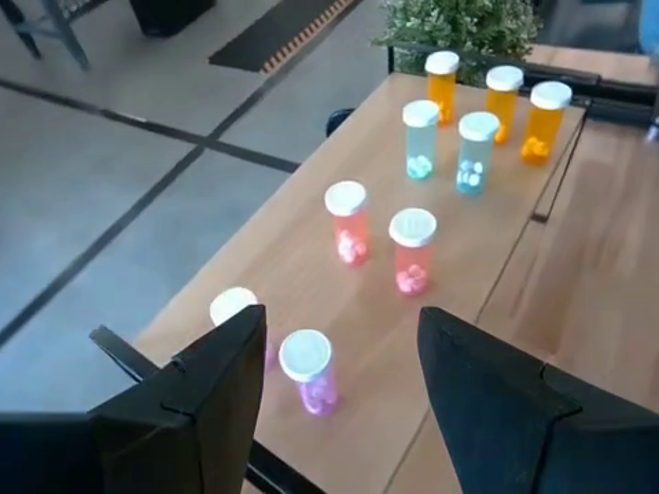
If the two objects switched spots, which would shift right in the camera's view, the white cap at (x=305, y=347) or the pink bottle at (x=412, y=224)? the white cap
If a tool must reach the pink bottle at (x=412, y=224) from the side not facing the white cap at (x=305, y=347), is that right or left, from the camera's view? right
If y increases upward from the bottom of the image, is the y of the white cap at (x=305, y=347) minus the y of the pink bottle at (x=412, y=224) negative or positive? negative
